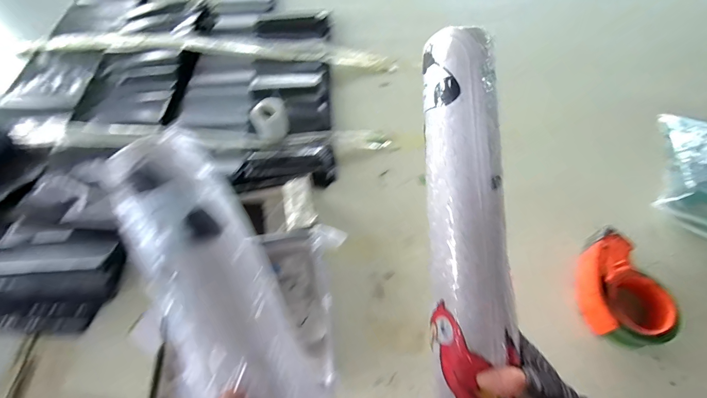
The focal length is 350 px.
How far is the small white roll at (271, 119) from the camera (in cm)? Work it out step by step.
Edges: (270, 96), (270, 141)
True span ≈ 8.9 cm
Span in pixels = 141 - 96 = 45 px
Depth = focal length * true span / span in pixels = 350 * 8.9 / 45 = 69.2 cm
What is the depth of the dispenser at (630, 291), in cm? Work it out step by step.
Edges: (589, 237), (669, 341)
True span ≈ 19.6 cm
Span in pixels = sqrt((669 - 589)^2 + (341 - 237)^2) = 131 px
Depth = focal length * true span / span in pixels = 350 * 19.6 / 131 = 52.4 cm
